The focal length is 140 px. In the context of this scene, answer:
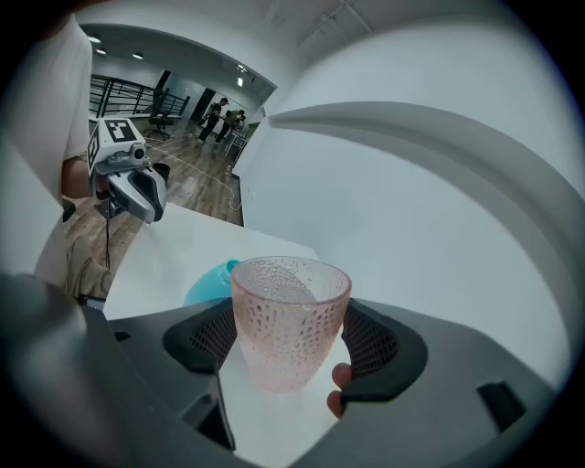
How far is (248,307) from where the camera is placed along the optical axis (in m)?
0.07

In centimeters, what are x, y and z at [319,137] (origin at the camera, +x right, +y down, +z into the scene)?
(24.5, -79.9, 103.0)

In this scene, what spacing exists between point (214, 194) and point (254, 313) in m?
2.30

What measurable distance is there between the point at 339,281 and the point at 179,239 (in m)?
0.33

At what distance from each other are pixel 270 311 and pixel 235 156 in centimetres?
497.5

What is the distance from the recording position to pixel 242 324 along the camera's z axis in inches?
2.77

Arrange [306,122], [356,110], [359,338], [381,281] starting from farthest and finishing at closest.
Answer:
[306,122], [356,110], [381,281], [359,338]

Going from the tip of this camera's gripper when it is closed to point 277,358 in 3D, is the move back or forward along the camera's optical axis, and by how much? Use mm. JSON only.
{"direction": "back", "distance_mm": 39}

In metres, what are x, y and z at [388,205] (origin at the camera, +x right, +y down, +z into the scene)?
(0.400, -0.108, 0.489)

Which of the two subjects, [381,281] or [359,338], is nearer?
[359,338]

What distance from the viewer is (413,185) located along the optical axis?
1.380 ft

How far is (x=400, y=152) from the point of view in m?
0.48

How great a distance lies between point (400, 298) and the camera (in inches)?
14.29

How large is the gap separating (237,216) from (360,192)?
5.481 ft

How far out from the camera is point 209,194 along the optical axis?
1.88 m

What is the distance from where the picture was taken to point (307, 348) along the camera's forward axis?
0.218 feet

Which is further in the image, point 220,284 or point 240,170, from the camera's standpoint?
point 240,170

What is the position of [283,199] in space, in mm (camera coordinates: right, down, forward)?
(-58, -271, 1152)

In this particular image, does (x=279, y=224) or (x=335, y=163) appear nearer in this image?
(x=335, y=163)

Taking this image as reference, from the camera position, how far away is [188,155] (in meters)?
2.41

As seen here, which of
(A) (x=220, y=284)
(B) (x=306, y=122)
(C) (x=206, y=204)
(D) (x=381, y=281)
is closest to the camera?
(A) (x=220, y=284)

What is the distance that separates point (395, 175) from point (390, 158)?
101 mm

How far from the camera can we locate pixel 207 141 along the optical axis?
12.426ft

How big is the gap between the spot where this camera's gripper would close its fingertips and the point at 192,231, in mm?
306

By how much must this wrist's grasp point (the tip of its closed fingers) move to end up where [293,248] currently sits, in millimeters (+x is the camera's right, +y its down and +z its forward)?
(20, 13, 438)

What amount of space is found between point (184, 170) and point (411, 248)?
2.93 meters

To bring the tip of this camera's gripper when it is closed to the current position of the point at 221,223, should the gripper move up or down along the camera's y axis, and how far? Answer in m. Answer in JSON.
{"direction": "up", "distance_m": 0.078}
